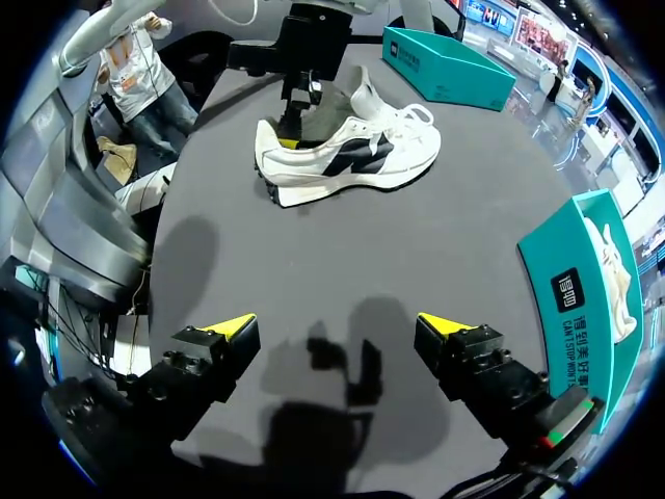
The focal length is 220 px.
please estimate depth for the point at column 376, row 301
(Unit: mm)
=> 253 mm.
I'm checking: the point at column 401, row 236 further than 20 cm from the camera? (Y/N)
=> Y.
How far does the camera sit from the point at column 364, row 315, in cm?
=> 24.6 cm.
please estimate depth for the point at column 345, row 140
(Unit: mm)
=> 238 mm.
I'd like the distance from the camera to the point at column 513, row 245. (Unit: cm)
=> 27.6 cm.
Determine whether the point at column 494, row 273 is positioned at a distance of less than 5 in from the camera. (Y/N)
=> N.
